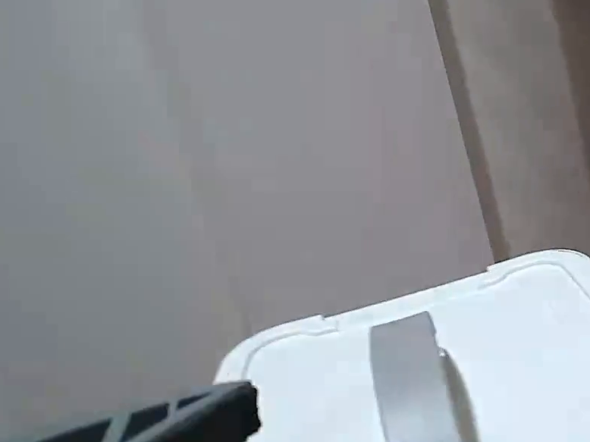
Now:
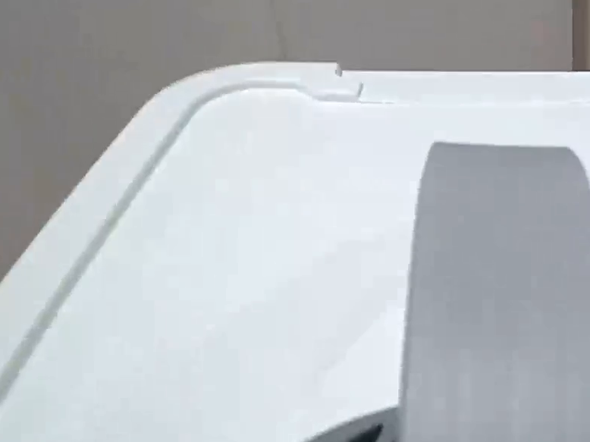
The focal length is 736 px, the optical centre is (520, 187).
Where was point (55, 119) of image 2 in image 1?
[47, 417]
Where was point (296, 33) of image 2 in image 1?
[253, 297]
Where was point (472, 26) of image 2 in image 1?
[403, 258]
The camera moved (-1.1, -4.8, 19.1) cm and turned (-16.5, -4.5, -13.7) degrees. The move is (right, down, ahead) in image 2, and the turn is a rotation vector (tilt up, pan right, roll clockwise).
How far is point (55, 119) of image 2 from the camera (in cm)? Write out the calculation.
In image 1: (47, 417)
Lens distortion: too large to triangulate
Depth by eye ~ 120.2 cm
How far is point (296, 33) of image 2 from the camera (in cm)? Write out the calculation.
In image 1: (253, 297)
Lens distortion: small
Without the rotation = (253, 297) rotated by (16.5, 4.5, 13.7) degrees = (321, 26)
Disparity in x = 321 - 296 = 25 px
Pixels from centre = 321 - 520 = -199 px
Depth = (focal length * move right - pixels from centre * move ahead) / disparity = (736 * (-1.1) - (-199) * 19.1) / 25 = (-809.6 - (-3800.9)) / 25 = 2991.3 / 25 = 119.7 cm
